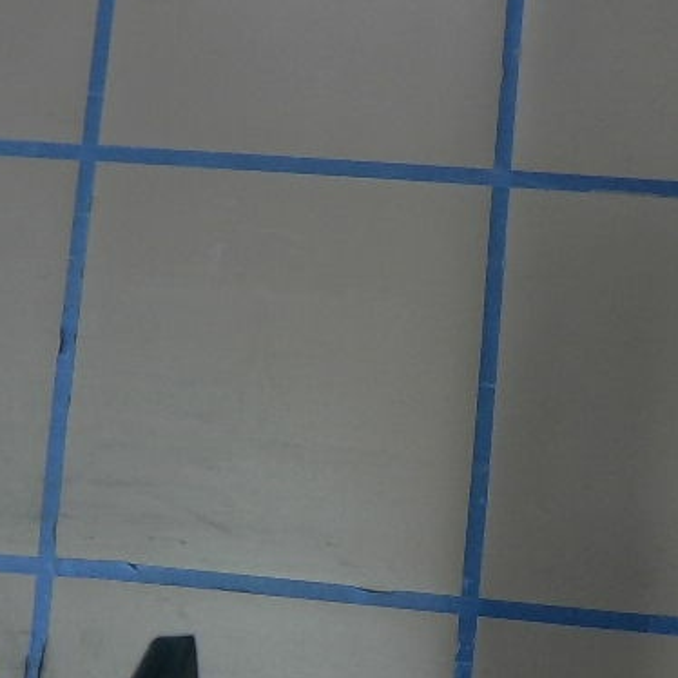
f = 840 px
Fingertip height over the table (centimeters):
31
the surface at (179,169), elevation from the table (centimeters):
0
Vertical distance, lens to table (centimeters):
47
